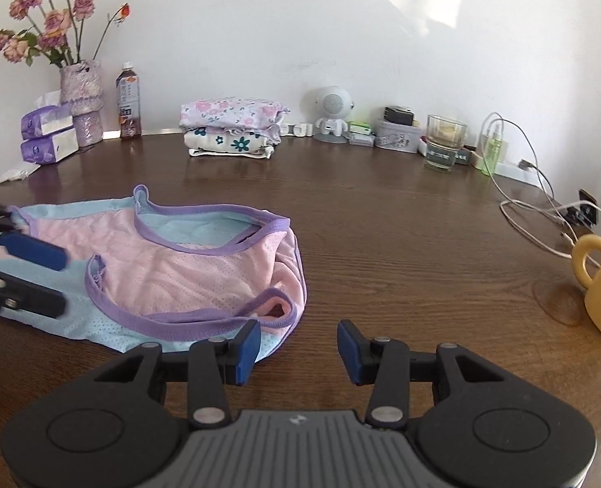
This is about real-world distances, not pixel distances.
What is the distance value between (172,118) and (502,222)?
789 millimetres

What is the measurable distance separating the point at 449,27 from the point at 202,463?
34.66 inches

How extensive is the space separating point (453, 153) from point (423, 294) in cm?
45.1

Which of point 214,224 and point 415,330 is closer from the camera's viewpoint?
point 415,330

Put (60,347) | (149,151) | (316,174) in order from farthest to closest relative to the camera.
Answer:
(149,151) > (316,174) > (60,347)

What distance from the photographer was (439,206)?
0.408 meters

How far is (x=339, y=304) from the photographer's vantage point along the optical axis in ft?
0.756

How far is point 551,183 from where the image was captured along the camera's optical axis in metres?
0.729

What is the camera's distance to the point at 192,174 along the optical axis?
0.452 m

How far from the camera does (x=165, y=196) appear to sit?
1.249ft

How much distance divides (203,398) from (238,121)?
0.503m

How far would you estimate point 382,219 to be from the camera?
358 millimetres

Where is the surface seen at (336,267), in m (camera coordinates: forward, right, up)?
(0.270, 0.032, -0.021)

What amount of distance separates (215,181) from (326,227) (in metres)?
0.196

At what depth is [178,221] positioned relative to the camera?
314mm

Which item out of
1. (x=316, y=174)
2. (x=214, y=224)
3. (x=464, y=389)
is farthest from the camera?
(x=316, y=174)

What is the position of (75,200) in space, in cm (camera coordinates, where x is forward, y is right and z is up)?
(36.6, -34.1, 6.8)

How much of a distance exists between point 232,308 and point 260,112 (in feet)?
1.286

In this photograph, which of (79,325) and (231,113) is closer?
(79,325)

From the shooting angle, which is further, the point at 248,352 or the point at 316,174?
the point at 316,174

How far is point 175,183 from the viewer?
41.8 cm

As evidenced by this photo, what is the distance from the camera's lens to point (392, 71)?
25.31 inches

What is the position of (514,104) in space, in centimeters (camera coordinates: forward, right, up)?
(63.8, 60.4, 39.9)
